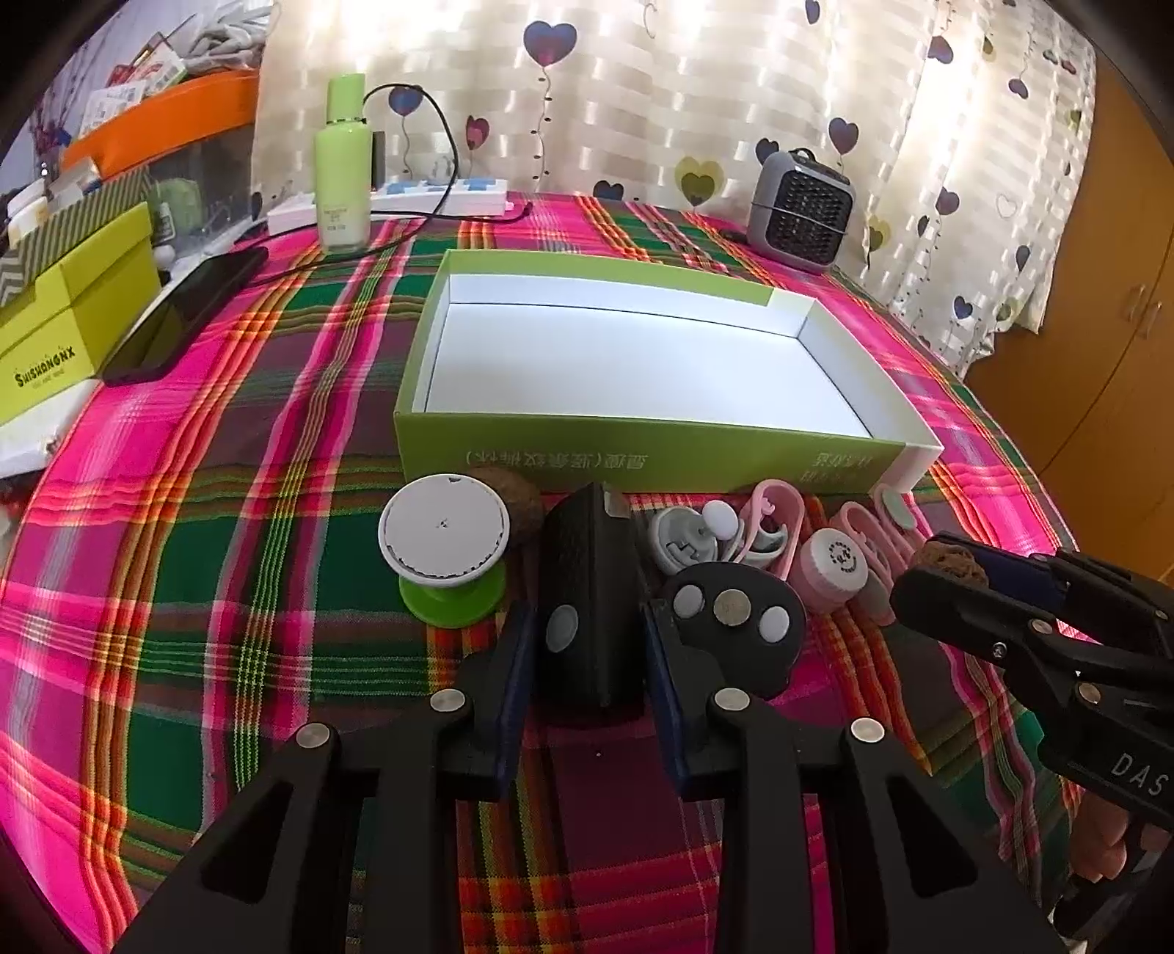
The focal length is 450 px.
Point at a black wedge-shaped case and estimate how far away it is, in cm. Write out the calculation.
Position in the image: (588, 588)
Opposite edges: (538, 599), (645, 600)
Size in the image = √((645 - 538)² + (600 - 599)²) = 107 px
Real size ≈ 2.8 cm
Distance = focal length × real size / size in the image = 450 × 2.8 / 107 = 11.8 cm
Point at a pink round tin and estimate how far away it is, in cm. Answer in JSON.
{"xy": [833, 566], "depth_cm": 13.7}
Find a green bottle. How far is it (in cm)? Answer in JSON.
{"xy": [343, 169], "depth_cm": 23.3}
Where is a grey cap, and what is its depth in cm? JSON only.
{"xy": [679, 542], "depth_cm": 13.9}
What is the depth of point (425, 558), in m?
0.10
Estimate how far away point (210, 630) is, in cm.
10.2
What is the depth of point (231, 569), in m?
0.12
